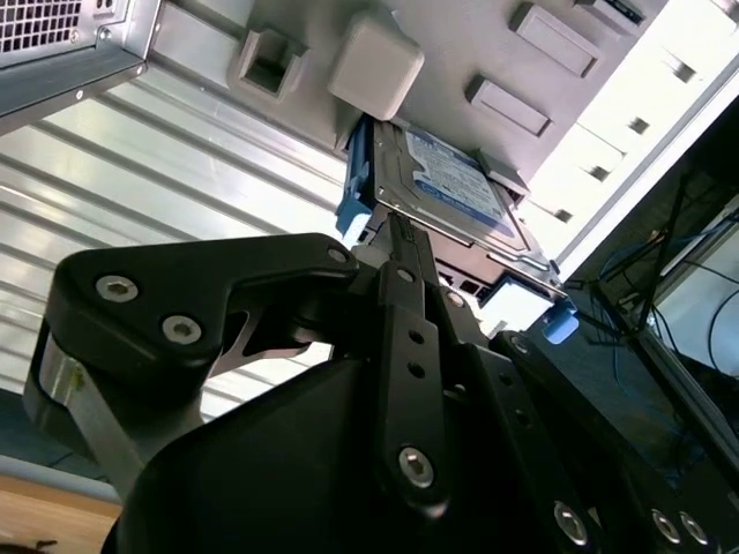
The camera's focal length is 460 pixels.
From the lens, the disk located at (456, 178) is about 0.253 m away.
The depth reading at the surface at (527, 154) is 0.319 m.
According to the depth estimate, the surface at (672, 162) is 0.330 m from the camera.
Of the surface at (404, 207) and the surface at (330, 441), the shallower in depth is the surface at (330, 441).
